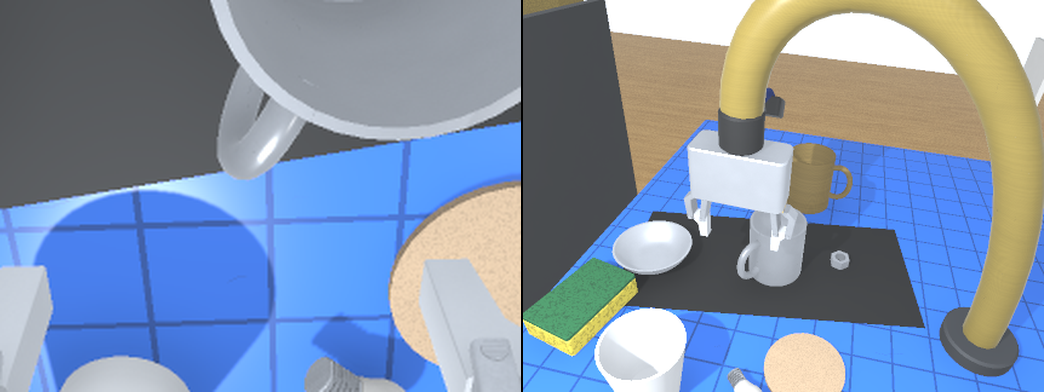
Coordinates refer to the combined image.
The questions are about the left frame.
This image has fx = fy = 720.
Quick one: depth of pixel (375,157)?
0.259 meters
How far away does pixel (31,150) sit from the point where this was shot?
0.253 meters
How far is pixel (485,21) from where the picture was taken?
0.173 meters
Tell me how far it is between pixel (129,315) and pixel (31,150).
0.083 meters
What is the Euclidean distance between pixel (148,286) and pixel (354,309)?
0.083 meters
